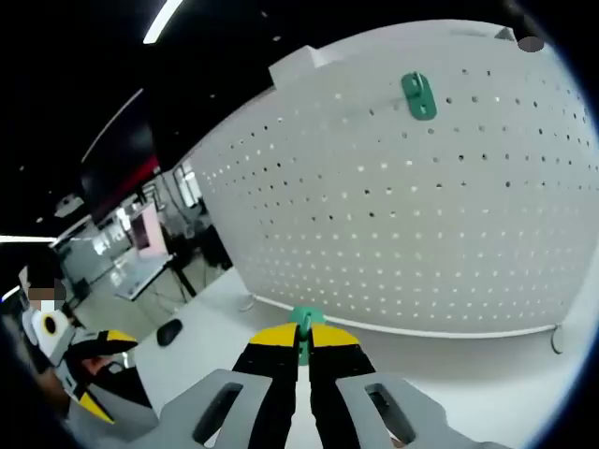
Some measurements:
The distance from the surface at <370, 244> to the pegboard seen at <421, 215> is 7.2 cm.
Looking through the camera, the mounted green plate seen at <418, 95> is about 11.9 cm away.
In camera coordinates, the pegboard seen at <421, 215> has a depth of 17.3 cm.
